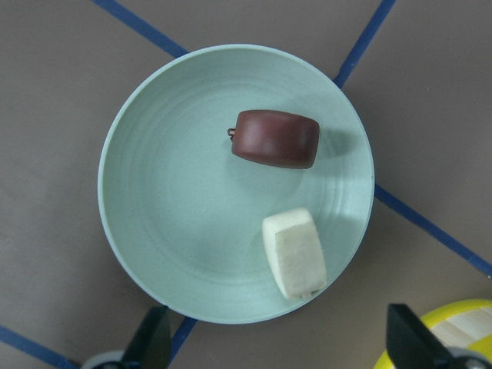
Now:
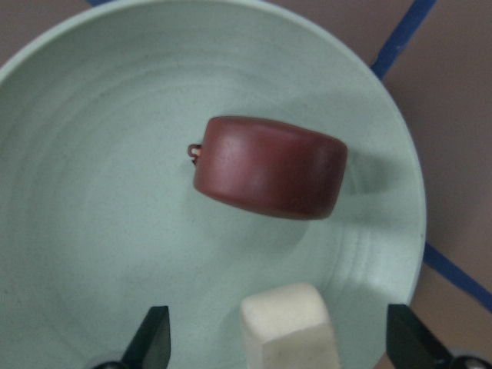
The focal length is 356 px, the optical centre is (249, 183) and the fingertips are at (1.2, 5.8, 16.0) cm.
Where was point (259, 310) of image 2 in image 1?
[273, 219]
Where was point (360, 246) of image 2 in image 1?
[336, 191]
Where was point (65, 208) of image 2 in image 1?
[159, 170]
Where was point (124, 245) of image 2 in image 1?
[192, 191]
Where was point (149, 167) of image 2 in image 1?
[205, 144]
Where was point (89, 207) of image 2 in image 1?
[172, 169]
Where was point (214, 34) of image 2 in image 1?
[239, 66]
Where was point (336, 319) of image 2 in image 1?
[325, 239]
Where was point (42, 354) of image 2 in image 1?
[148, 255]
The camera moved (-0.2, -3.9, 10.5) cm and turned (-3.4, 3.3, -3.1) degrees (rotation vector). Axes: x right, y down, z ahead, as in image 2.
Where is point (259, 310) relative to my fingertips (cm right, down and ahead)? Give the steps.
Same point in image 1: (273, 219)
Lens distortion: small
Corrected for the turn = (273, 219) rotated by (3.4, -3.3, 3.1) degrees = (251, 198)
Parallax in y = 198 - 310 = -112 px
Pixels from centre = 198 - 183 = 15 px
Depth = (focal length × move down - pixels from centre × move ahead) / parallax = (356 × (-3.9) - 15 × 10.5) / (-112) = (-1388.4 - 157.5) / (-112) = -1545.9 / (-112) = 13.8 cm
Right of the camera = (x - centre x) × depth / focal length = (259 - 249) × 13.8 / 356 = 0.4 cm
Down from the camera = (y - centre y) × depth / focal length = (310 - 183) × 13.8 / 356 = 4.9 cm
Offset = (right, down, depth) - fingertips = (0.4, 4.9, 13.8) - (1.2, 5.8, 16.0) = (-0.8, -0.9, -2.2) cm
Between the fingers? maybe
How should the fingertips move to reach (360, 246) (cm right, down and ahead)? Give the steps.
Same point in image 1: (336, 191)
Lens distortion: small
Corrected for the turn = (336, 191) rotated by (3.4, -3.3, 3.1) degrees = (315, 174)
Parallax in y = 174 - 246 = -72 px
Pixels from centre = 174 - 183 = -9 px
Depth = (focal length × move down - pixels from centre × move ahead) / parallax = (356 × (-3.9) - (-9) × 10.5) / (-72) = (-1388.4 - (-94.5)) / (-72) = -1293.9 / (-72) = 18.0 cm
Right of the camera = (x - centre x) × depth / focal length = (360 - 249) × 18.0 / 356 = 5.6 cm
Down from the camera = (y - centre y) × depth / focal length = (246 - 183) × 18.0 / 356 = 3.2 cm
Offset = (right, down, depth) - fingertips = (5.6, 3.2, 18.0) - (1.2, 5.8, 16.0) = (4.4, -2.6, 2.0) cm
Between the fingers? no
